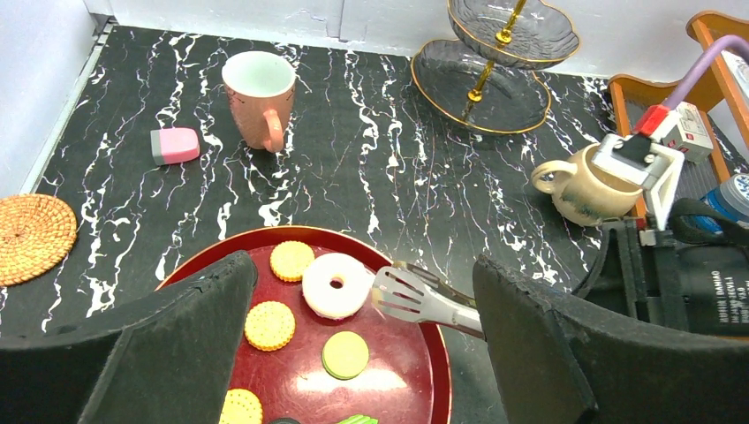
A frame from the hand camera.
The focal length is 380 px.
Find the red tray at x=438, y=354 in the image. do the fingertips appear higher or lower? Higher.
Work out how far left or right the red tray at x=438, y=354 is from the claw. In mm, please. right by 73
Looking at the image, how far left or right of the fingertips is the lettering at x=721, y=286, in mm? right by 203
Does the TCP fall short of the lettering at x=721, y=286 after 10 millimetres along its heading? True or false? True.
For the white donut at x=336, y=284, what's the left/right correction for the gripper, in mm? left by 31
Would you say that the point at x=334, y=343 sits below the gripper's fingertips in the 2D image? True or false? True.
